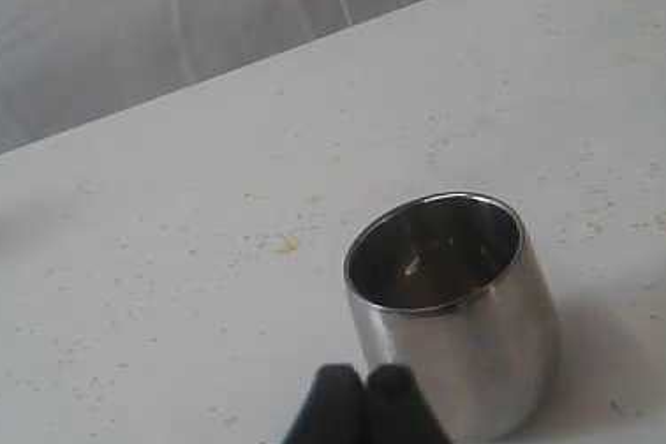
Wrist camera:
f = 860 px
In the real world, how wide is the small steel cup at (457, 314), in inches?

Best guess: 2.8 in.

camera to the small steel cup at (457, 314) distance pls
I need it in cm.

28.6 cm.

